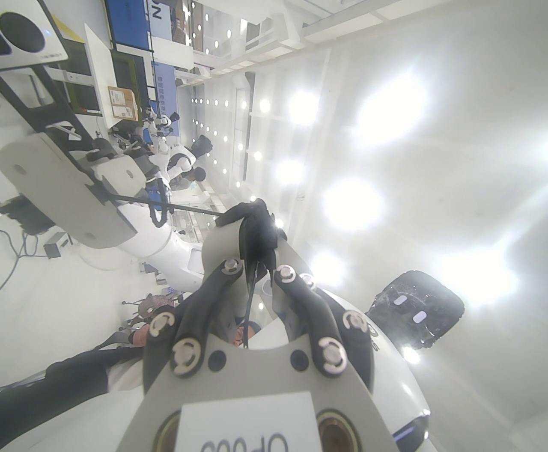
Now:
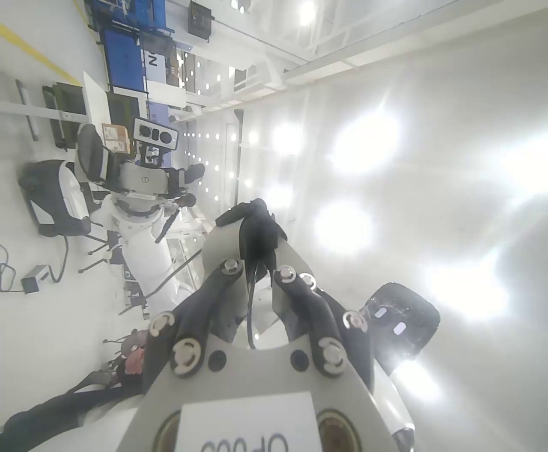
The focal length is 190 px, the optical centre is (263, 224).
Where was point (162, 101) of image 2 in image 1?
[167, 62]
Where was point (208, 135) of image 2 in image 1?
[216, 102]
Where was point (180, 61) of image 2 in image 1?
[187, 13]
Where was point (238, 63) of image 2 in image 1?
[252, 16]
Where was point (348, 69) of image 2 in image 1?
[377, 23]
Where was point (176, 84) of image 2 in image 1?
[183, 42]
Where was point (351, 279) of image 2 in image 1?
[358, 258]
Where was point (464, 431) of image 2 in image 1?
[450, 400]
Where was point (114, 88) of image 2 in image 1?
[118, 45]
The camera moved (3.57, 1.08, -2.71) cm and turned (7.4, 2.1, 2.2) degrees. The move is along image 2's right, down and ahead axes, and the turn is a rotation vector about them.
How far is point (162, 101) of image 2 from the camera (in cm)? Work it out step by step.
Same point in image 1: (167, 62)
Lens distortion: small
Without the rotation = (167, 62) rotated by (-7.4, -2.1, -2.2) degrees = (162, 101)
Shift in x = 162 - 162 = 0 px, too small to triangulate
Depth by eye: about 522.4 cm
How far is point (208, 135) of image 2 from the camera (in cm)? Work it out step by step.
Same point in image 1: (216, 102)
Lens distortion: small
Without the rotation = (216, 102) rotated by (-7.4, -2.1, -2.2) degrees = (208, 135)
Shift in x = 208 - 208 = 0 px, too small to triangulate
Depth by eye: about 684.6 cm
